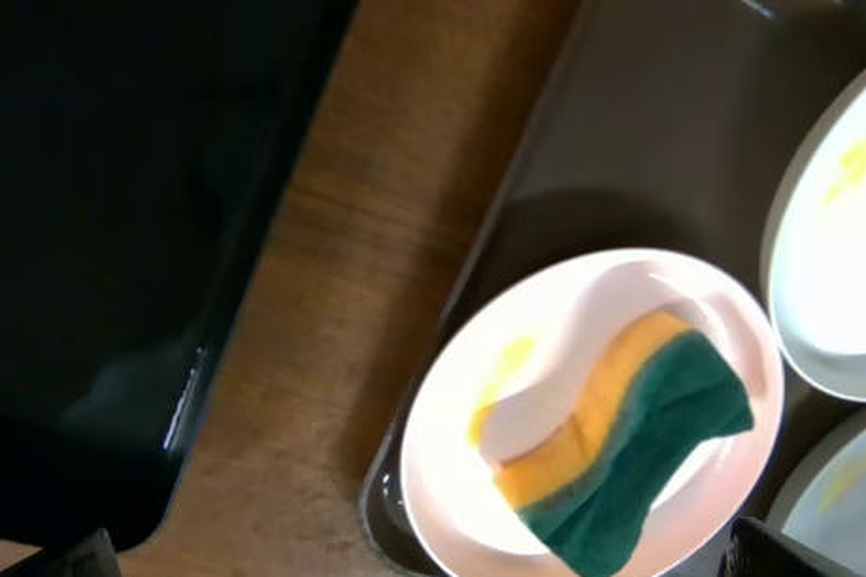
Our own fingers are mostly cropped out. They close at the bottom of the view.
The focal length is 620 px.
How far does the black tray at (693, 87) lie from the point of view of this shot? No need to be exact. Spell it out. -> ten inches
how far is the black tray at (693, 87) off the gripper centerline, left or right? No need to be exact. Spell it out. -> right: four inches
up or down, end-effector frame, gripper line to the black tray at (693, 87), how far
No need to be exact. Spell it out. -> up: two inches
